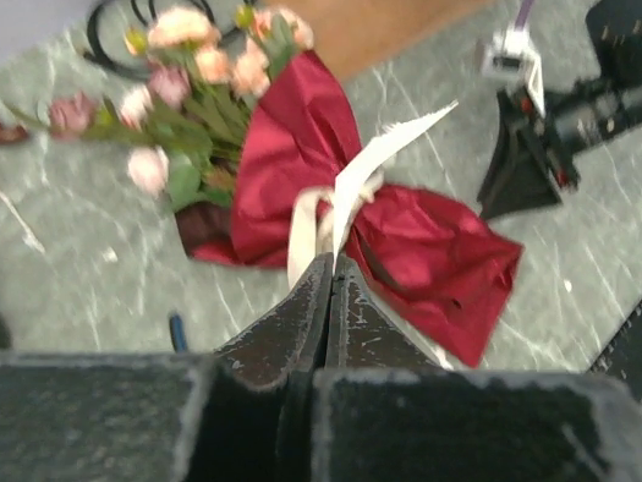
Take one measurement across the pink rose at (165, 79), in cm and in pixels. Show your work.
Physical size ≈ 4.2 cm
Edge pixels: (153, 70), (187, 95)
Size in the image = √((187 - 153)² + (95 - 70)²) = 42 px
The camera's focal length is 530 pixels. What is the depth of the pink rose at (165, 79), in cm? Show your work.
Depth = focal length · physical size / size in the image = 530 · 4.2 / 42 = 53.0 cm
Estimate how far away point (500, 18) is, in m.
0.751
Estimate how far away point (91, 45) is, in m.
0.623
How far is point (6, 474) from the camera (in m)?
0.030
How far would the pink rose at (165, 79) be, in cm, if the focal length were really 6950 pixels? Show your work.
Depth = focal length · physical size / size in the image = 6950 · 4.2 / 42 = 695.0 cm
